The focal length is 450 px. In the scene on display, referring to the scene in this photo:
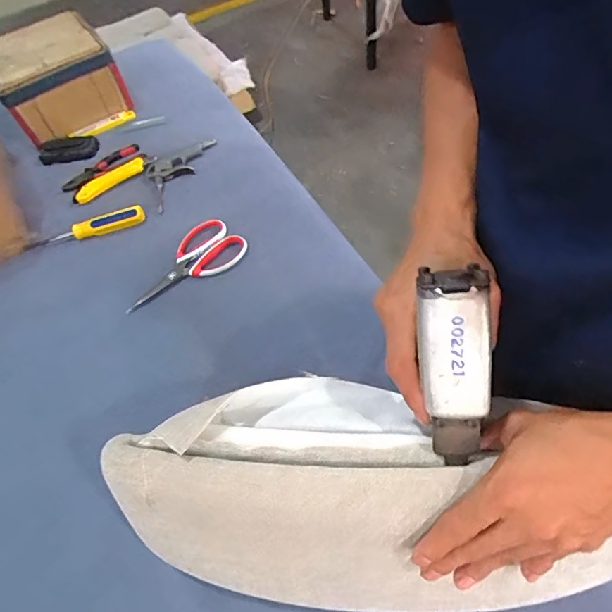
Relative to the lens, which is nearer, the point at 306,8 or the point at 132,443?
the point at 132,443

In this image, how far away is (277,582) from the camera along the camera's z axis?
390 millimetres

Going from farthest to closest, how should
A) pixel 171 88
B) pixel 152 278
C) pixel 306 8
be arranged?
pixel 306 8 → pixel 171 88 → pixel 152 278

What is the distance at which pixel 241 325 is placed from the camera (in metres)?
0.609

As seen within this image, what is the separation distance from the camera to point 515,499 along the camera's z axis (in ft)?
0.902

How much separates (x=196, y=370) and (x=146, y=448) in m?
0.243

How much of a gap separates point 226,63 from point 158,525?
2.145 meters

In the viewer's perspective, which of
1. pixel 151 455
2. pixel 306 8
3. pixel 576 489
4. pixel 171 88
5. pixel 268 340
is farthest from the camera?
pixel 306 8

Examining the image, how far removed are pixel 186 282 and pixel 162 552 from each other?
36.2cm

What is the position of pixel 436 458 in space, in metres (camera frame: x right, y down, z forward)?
(0.091, 0.105, 0.315)

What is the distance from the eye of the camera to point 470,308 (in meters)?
0.268

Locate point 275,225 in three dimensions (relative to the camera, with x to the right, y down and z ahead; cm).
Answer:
(-4.8, -12.7, 71.5)

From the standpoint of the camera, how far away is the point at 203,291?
2.122ft

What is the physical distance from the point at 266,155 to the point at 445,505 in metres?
0.678

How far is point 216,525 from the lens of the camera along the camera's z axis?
0.350m

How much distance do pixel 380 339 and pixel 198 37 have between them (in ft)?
6.752

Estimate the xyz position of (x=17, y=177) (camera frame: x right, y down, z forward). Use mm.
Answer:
(-495, -221, 772)

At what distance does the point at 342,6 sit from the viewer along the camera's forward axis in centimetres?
244.2

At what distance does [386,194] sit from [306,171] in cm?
47.6

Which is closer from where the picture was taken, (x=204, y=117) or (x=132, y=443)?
(x=132, y=443)

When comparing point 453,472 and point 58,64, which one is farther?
point 58,64

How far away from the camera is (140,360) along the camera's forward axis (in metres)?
0.600

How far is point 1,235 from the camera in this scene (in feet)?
2.431
